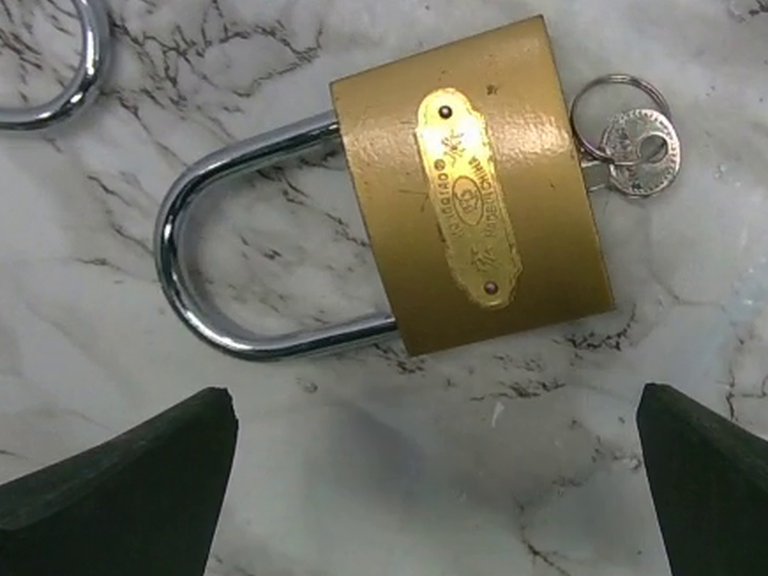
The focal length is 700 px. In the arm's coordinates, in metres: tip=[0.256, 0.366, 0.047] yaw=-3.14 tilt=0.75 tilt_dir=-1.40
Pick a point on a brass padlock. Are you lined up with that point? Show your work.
Brass padlock: at (456, 135)
Where the gripper would land if lowered vertically: (457, 372)
Error right in the picture ~ 0.004 m
Error up in the picture ~ 0.057 m
Picture right, in the arm's axes = (cos(yaw), sin(yaw)) = (cos(-3.14), sin(-3.14)) = (-1.000, -0.002)
Picture up, in the arm's axes = (-sin(yaw), cos(yaw)) = (0.002, -1.000)
Move = error right * picture right + error up * picture up = 0.004 * (-1.000, -0.002) + 0.057 * (0.002, -1.000) = (-0.004, -0.057) m
New position = tip + move = (0.256, 0.366) + (-0.004, -0.057) = (0.252, 0.309) m
Distance to move = sqrt((-0.004)**2 + (-0.057)**2) = 0.057 m
Lined up (within 0.02 m)? 0.057 >= 0.02, so no
